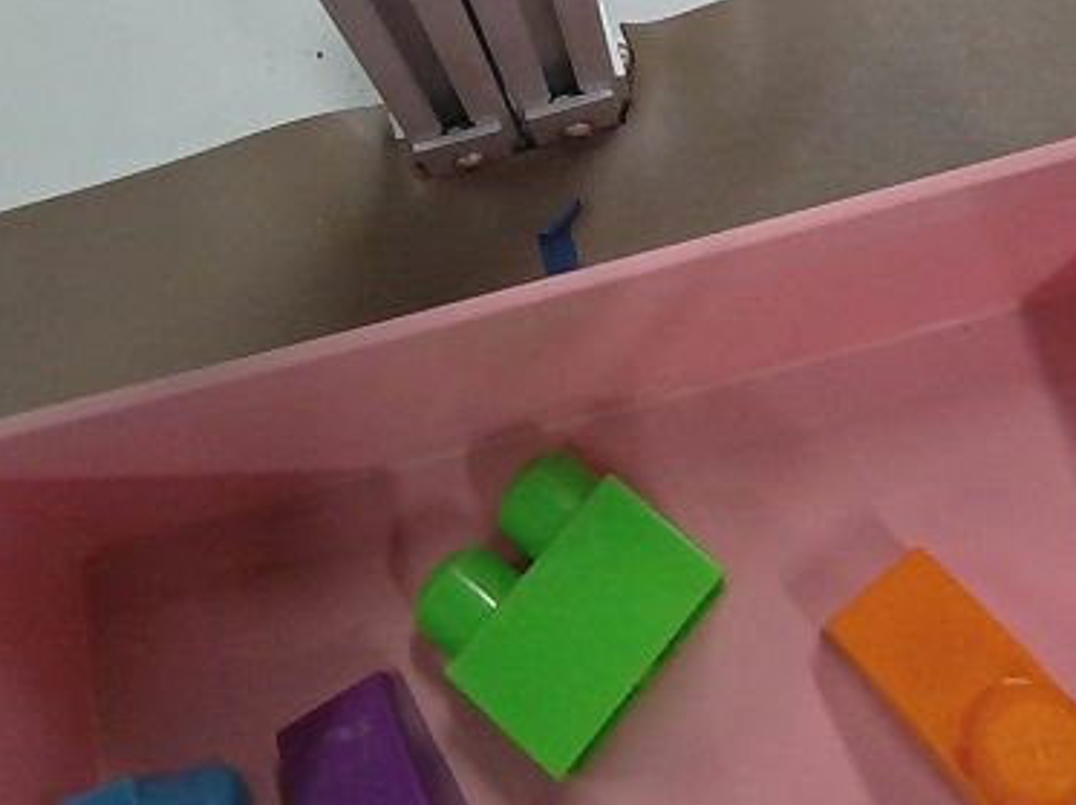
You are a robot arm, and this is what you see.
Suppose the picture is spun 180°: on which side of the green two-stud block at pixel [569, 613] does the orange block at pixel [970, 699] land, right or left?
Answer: left
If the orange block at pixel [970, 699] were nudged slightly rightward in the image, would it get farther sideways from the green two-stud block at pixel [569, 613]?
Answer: yes
